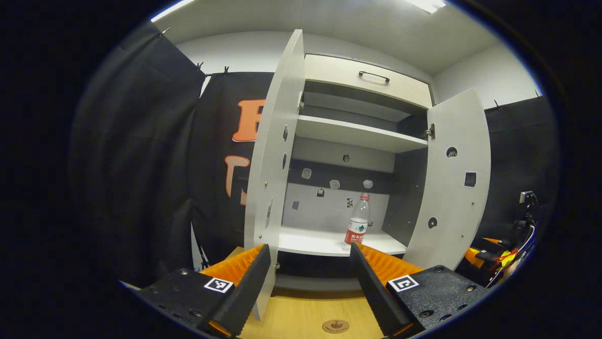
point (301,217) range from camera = 0.722 metres
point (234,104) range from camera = 0.882 metres
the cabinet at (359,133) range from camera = 0.513 metres
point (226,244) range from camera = 0.818 metres
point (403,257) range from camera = 0.432 metres
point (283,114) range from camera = 0.273 metres
